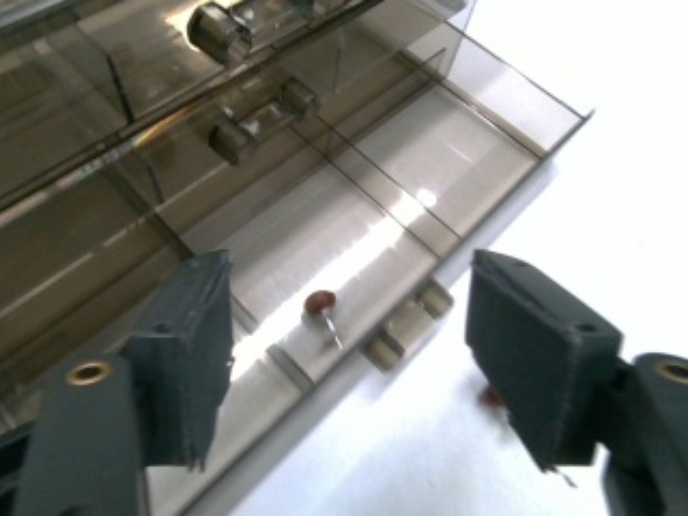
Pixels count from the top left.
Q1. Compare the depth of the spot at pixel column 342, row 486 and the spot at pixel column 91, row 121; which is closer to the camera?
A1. The spot at pixel column 91, row 121.

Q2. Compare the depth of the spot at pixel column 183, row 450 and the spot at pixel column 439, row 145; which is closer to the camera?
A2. The spot at pixel column 183, row 450.

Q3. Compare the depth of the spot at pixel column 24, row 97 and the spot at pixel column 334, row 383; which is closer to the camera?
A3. The spot at pixel column 24, row 97.

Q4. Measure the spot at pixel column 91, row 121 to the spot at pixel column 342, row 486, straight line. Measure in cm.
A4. 12.0 cm.

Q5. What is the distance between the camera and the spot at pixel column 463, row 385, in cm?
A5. 16.0 cm.

